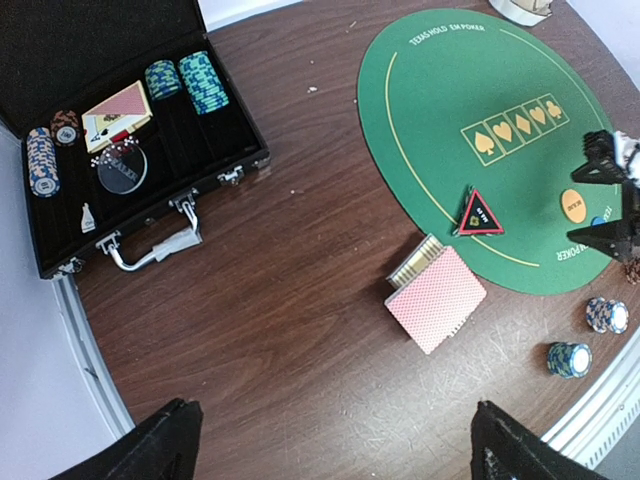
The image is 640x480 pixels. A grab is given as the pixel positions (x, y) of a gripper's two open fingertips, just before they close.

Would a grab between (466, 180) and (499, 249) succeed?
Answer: Yes

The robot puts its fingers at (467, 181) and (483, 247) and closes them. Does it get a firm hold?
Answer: Yes

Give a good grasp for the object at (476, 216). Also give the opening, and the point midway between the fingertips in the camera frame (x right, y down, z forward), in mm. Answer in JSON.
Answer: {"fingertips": [[469, 184], [479, 244]], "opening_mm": 73, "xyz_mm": [170, -42, 367]}

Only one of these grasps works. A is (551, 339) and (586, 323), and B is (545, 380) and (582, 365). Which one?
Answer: B

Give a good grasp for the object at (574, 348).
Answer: [[560, 384], [568, 334]]

